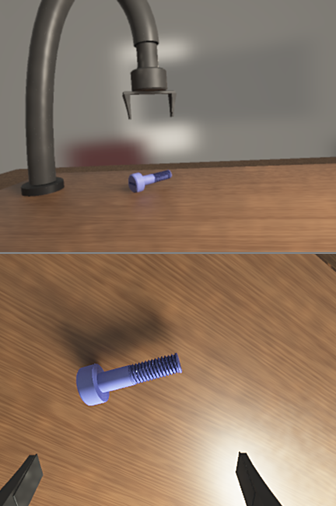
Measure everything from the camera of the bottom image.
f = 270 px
Q1. Between the point at [218, 396] and the bolt at [121, 377], what's the distance? (Unit: m) Tell me briefly.
A1. Looks like 0.109 m.

Q2. Distance of the point at [13, 423] from the lens? (Unit: m) Tell me briefly.
A2. Around 0.305 m.

Q3. Please report the distance between the lens and the bolt at [121, 377]. (Unit: m) Tell me briefly.
A3. 0.244 m.

Q4. Determine whether the point at [218, 396] or the point at [261, 304] is closer to the camera. Answer in a sentence.
A4. The point at [261, 304] sits closer.

Q5. Work out how far the point at [121, 299] is from the point at [261, 304]. (Unit: m) Tell me briefly.
A5. Estimated: 0.125 m.

